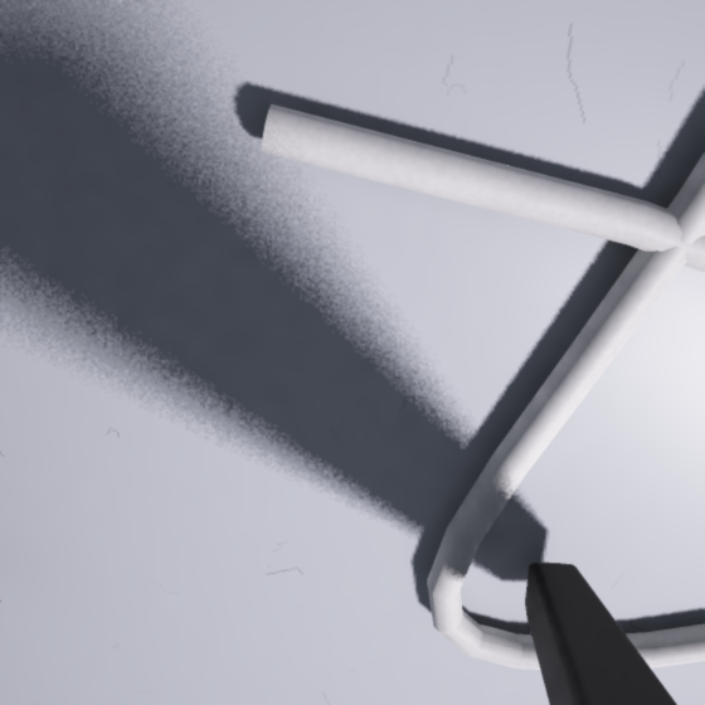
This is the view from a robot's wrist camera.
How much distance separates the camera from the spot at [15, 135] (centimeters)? 7.2 centimeters.
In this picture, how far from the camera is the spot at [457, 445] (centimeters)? 8.9 centimeters.
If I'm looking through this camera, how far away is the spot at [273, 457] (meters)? 0.091 meters.
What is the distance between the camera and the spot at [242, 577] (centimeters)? 10.2 centimeters.
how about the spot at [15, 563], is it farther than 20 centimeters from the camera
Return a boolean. False
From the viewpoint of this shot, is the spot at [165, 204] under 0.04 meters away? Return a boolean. False
